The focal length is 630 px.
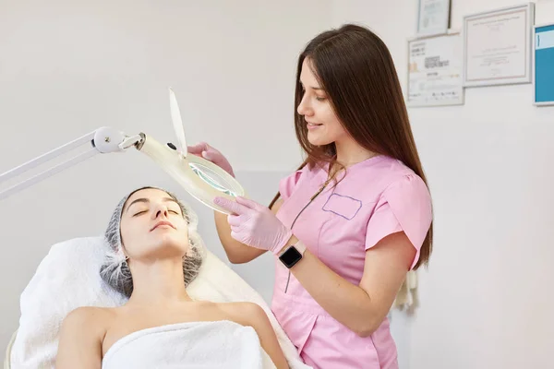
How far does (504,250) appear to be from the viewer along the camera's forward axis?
6.81 feet

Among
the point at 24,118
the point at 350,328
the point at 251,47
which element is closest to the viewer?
the point at 350,328

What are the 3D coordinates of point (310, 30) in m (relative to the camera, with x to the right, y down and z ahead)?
(0.14, -0.66, 2.68)

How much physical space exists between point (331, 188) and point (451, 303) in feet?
3.26

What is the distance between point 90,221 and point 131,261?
521 millimetres

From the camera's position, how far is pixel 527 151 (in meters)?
1.99

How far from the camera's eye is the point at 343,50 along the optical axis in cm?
143

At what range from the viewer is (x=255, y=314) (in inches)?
61.8

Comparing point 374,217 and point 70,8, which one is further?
point 70,8

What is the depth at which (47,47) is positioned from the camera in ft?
6.66

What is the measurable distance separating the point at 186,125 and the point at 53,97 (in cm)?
50

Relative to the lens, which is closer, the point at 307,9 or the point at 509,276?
the point at 509,276

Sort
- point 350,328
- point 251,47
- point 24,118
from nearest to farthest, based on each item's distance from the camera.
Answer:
point 350,328 < point 24,118 < point 251,47

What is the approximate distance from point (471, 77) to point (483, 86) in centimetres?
6

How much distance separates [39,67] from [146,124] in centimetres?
41

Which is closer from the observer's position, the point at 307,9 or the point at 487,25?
the point at 487,25

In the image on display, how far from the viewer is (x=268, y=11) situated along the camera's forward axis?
2535 millimetres

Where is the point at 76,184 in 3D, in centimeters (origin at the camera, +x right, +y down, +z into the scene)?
(-68, 0, 211)

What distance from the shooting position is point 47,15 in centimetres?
203

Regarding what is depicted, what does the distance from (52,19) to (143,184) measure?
629 millimetres

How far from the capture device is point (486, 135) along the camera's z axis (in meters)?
2.12

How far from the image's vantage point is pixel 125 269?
5.56 ft

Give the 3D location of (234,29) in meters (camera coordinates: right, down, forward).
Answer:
(-0.17, -0.61, 2.45)
